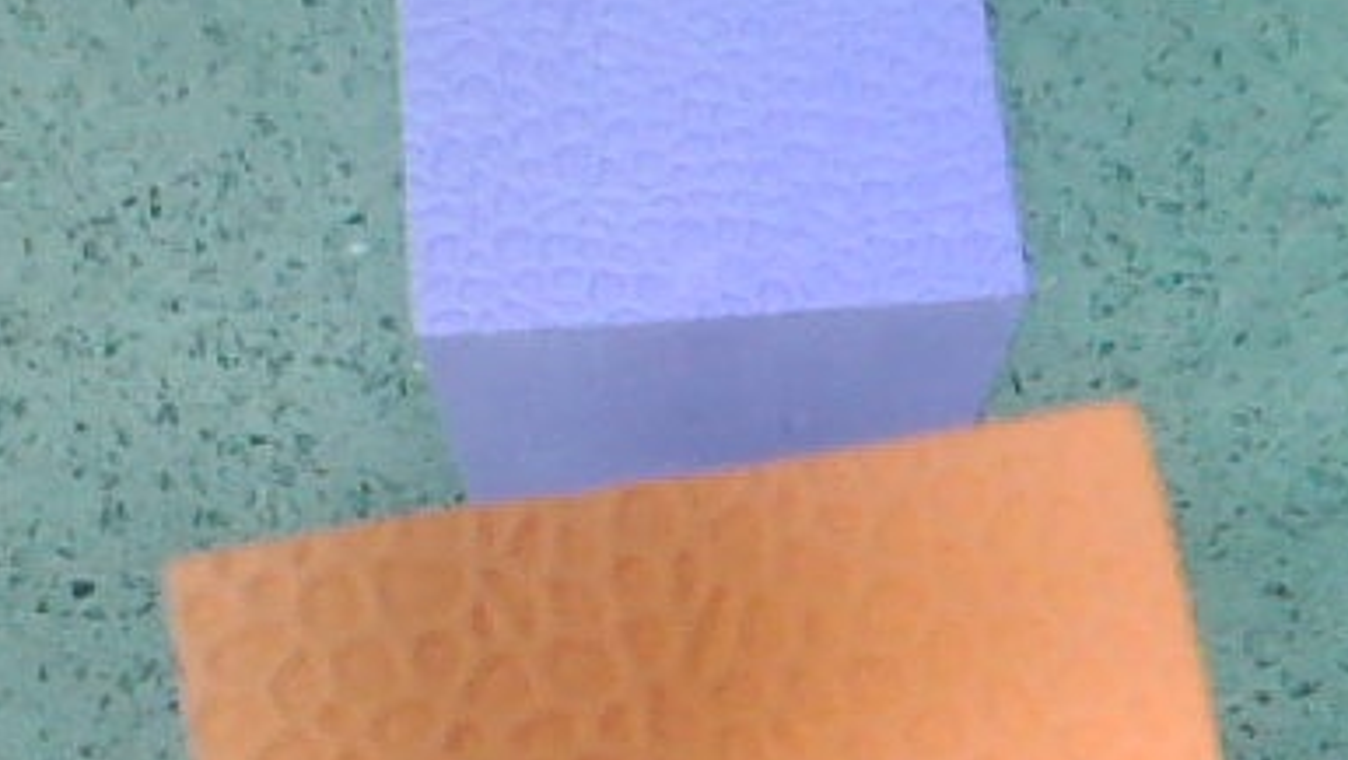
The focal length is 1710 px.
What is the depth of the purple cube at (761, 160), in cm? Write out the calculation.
Actual span ≈ 5.9 cm
Edges: (408, 190), (1001, 141)
Span in the image = √((1001 − 408)² + (190 − 141)²) = 595 px
Distance = focal length × actual span / span in the image = 1710 × 5.9 / 595 = 17.0 cm
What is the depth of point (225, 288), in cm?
23.0
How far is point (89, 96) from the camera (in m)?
0.238
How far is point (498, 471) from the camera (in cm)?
19.7
